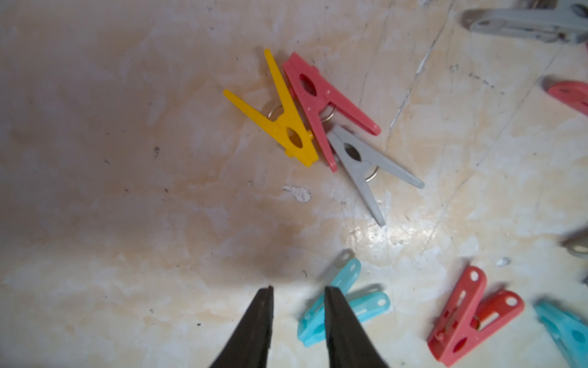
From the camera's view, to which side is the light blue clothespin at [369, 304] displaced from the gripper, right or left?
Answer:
right
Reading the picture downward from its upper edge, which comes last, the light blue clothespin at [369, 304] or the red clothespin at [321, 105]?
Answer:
the light blue clothespin
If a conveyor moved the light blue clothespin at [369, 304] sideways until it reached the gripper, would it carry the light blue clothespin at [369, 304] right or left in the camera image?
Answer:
left
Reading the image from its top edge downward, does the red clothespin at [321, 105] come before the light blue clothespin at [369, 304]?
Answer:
yes
